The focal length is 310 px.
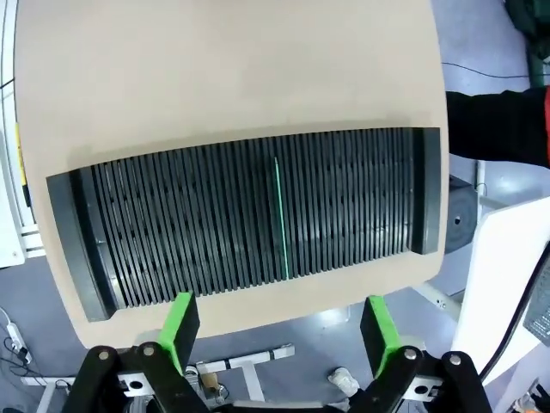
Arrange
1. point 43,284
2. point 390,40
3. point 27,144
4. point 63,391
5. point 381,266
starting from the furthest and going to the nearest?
point 63,391 → point 43,284 → point 381,266 → point 390,40 → point 27,144

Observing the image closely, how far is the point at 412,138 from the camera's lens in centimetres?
38.2

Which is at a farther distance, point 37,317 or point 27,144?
point 37,317

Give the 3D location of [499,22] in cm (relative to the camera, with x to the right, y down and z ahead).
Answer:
(146.8, -126.8, 137.7)

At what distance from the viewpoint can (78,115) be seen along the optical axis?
29.0cm

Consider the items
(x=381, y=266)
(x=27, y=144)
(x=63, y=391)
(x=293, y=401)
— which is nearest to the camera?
(x=27, y=144)

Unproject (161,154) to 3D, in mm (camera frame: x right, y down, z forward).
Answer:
(-126, -65, 314)

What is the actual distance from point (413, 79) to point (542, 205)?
515 millimetres

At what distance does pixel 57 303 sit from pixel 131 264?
1.294m

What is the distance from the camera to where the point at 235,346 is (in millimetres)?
1492

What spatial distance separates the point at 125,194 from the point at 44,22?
0.824ft

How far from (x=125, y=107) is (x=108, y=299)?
223 millimetres

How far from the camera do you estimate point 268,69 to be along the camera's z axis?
33.5 centimetres

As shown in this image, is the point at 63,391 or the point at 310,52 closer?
the point at 310,52

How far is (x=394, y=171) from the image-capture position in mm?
390

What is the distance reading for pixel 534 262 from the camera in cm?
62.0

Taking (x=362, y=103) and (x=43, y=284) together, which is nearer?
(x=362, y=103)

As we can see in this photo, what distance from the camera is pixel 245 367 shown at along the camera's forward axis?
149.0 centimetres

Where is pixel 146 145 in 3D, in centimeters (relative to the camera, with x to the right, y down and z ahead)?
(-14.8, -7.7, 32.1)

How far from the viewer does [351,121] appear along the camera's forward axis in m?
0.377

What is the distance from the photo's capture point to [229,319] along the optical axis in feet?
1.328

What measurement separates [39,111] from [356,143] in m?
0.390

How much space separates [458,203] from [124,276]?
1201 mm
